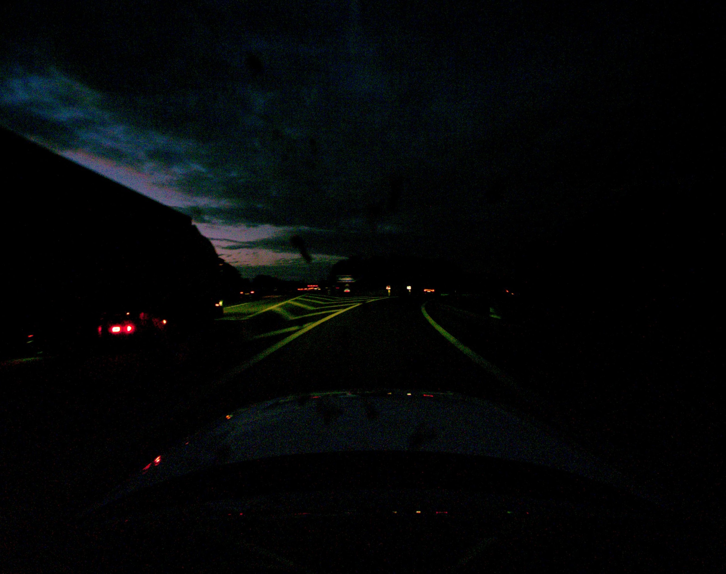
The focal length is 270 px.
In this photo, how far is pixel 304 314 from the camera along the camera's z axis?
13819mm

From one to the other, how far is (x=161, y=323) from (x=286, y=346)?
4343 mm

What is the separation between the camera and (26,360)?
5.11 meters

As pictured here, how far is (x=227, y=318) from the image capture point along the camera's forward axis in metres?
13.2

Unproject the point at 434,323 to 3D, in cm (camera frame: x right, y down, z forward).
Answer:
(277, 156, 1143)

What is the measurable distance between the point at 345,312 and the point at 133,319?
904cm

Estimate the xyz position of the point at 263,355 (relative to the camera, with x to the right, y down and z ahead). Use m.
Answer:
(-2.24, 1.48, 5.81)

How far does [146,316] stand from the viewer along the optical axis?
7.51m

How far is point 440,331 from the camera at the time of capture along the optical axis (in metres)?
9.06

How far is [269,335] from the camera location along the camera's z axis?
27.4ft

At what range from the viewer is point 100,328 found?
19.0 feet

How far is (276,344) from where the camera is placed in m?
7.00

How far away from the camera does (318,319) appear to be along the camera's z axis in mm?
11732

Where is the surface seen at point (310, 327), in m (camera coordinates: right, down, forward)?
(-2.06, 1.47, 9.69)
